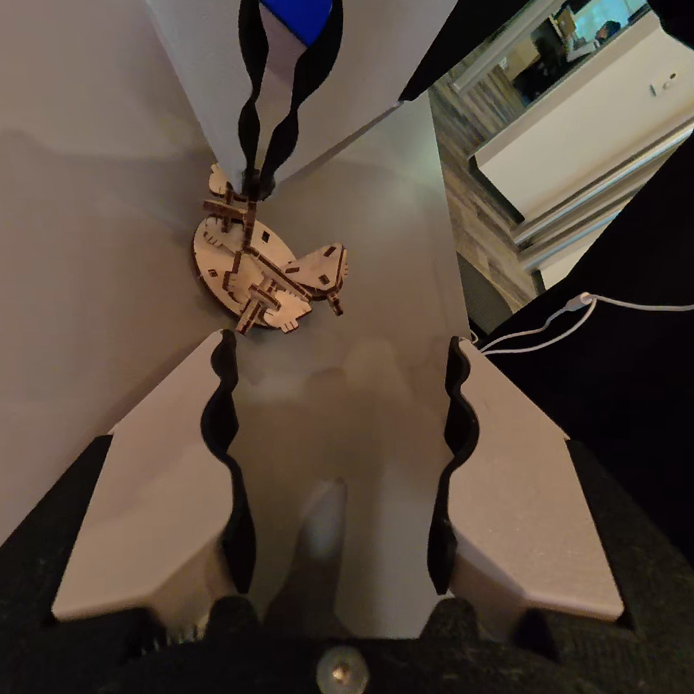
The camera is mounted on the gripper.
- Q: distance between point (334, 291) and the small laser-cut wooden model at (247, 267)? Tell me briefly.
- I get 0.034 metres.
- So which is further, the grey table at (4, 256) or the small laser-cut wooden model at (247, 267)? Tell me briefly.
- The small laser-cut wooden model.
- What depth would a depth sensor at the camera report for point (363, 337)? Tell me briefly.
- Roughly 0.222 metres.
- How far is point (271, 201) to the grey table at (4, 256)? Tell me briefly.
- ~0.120 metres
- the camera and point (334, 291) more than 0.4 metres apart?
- no
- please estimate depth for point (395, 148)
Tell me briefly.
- Its depth is about 0.358 metres.
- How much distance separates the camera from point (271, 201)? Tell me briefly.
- That's 0.217 metres.
